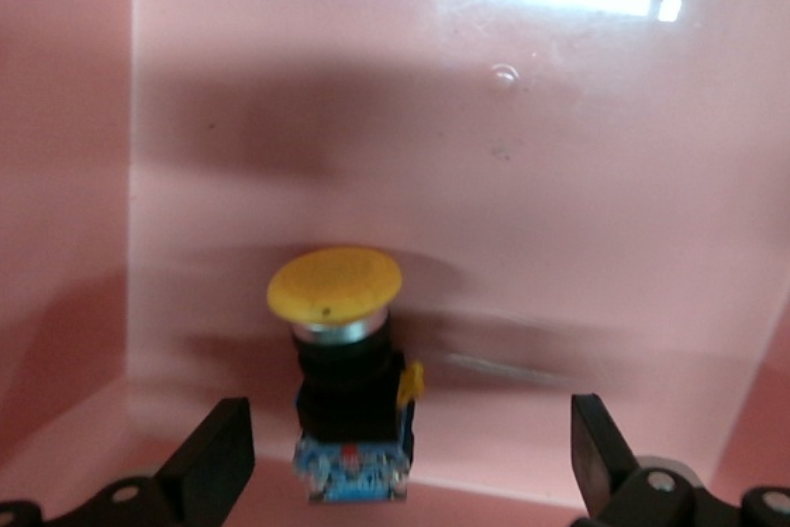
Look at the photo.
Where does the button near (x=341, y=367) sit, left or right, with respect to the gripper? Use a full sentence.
The button near (x=341, y=367) is positioned to the gripper's left.
